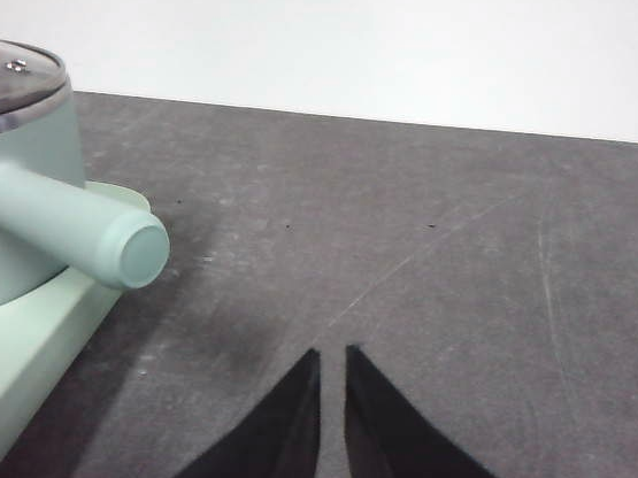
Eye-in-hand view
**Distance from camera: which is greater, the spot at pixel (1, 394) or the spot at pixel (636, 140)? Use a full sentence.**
From the camera's viewpoint, the farther of the spot at pixel (1, 394) and the spot at pixel (636, 140) is the spot at pixel (636, 140).

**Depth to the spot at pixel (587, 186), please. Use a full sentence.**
Along the camera's viewing axis, the spot at pixel (587, 186) is 56.0 cm out.

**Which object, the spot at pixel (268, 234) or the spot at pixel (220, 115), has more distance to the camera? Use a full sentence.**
Given the spot at pixel (268, 234) and the spot at pixel (220, 115), the farther one from the lens is the spot at pixel (220, 115).

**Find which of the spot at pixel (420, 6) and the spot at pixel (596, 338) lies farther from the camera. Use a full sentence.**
Of the spot at pixel (420, 6) and the spot at pixel (596, 338), the more remote from the camera is the spot at pixel (420, 6).

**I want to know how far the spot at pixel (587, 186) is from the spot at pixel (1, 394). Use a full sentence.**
In the real scene, the spot at pixel (587, 186) and the spot at pixel (1, 394) are separated by 55.9 cm, point to point.

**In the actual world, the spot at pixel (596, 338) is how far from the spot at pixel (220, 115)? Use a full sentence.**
Between the spot at pixel (596, 338) and the spot at pixel (220, 115), the distance is 52.2 cm.

